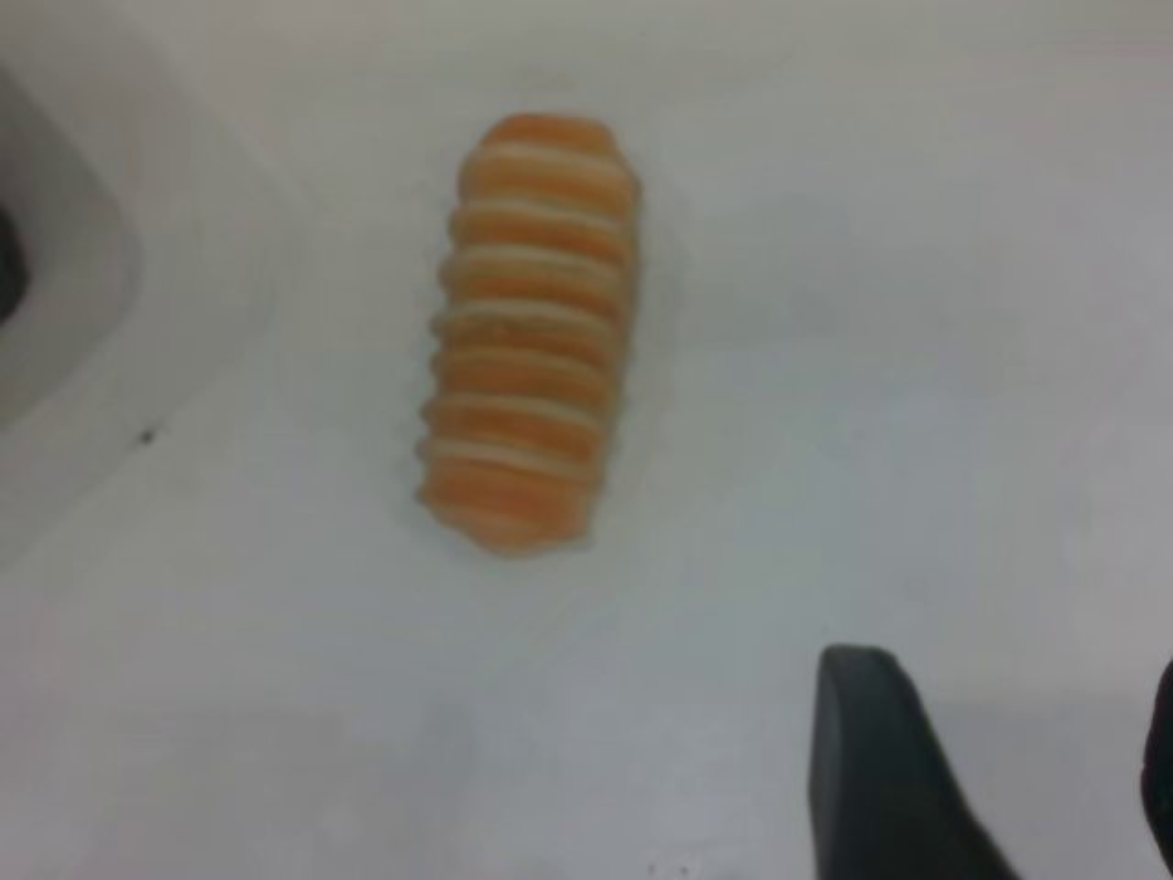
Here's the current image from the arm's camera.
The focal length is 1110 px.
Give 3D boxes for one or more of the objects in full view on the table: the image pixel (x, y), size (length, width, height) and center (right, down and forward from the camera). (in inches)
1. orange striped bread: [539, 274], [5.7, 2.3, 1.7], [-0.6, -1.4, 14.4] in

